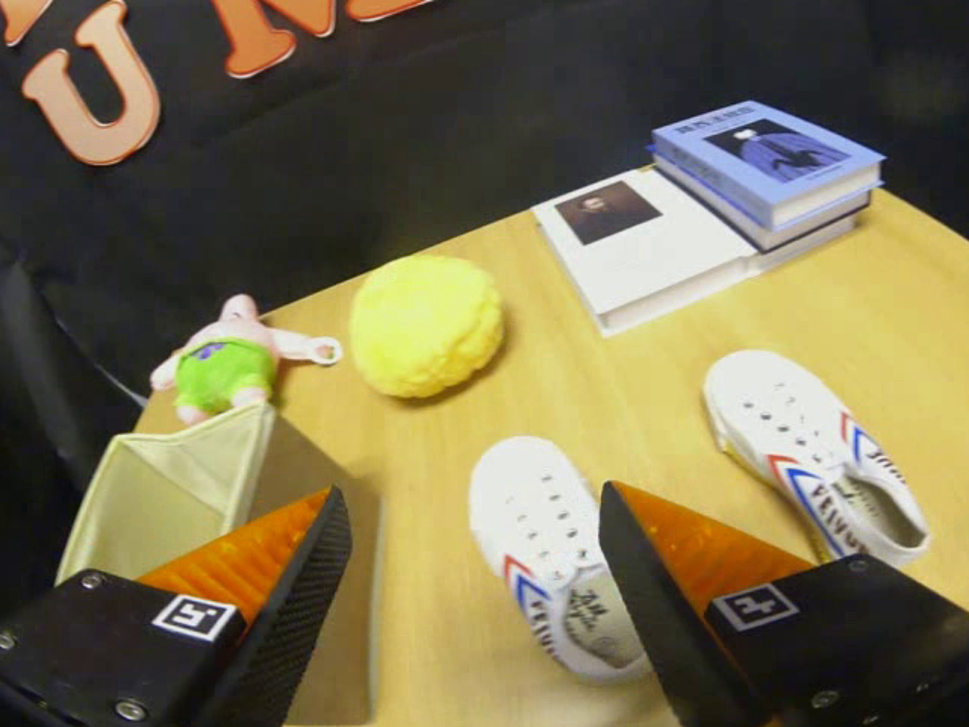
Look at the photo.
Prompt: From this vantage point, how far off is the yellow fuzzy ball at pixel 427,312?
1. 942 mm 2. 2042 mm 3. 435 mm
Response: 3. 435 mm

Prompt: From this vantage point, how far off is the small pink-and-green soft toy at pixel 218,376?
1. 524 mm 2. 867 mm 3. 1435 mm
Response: 1. 524 mm

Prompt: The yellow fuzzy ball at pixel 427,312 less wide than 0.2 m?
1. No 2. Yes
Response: 2. Yes

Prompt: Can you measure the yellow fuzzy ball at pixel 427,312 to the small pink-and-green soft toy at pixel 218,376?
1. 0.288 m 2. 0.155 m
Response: 1. 0.288 m

